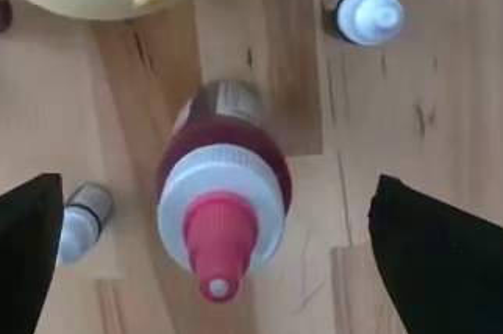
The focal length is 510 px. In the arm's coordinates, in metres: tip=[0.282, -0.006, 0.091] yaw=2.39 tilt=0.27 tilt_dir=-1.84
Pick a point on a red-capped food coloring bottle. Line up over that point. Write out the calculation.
Red-capped food coloring bottle: at (225, 183)
Going straight down, the gripper lands at: (225, 202)
Gap right in the image ≈ 0.000 m
Gap up in the image ≈ 0.006 m
Image right, in the arm's axes = (cos(yaw), sin(yaw)) = (cos(2.39), sin(2.39)) = (-0.731, 0.683)
Image up, in the arm's axes = (-sin(yaw), cos(yaw)) = (-0.683, -0.731)
Move = gap right × image right + gap up × image up = 0.000 × (-0.731, 0.683) + 0.006 × (-0.683, -0.731) = (-0.004, -0.004) m
New position = tip + move = (0.282, -0.006) + (-0.004, -0.004) = (0.278, -0.010) m
Length of the move = √((-0.004)² + (-0.004)²) = 0.006 m
Lined up to begin with (within 0.02 m)? 0.006 < 0.02, so yes
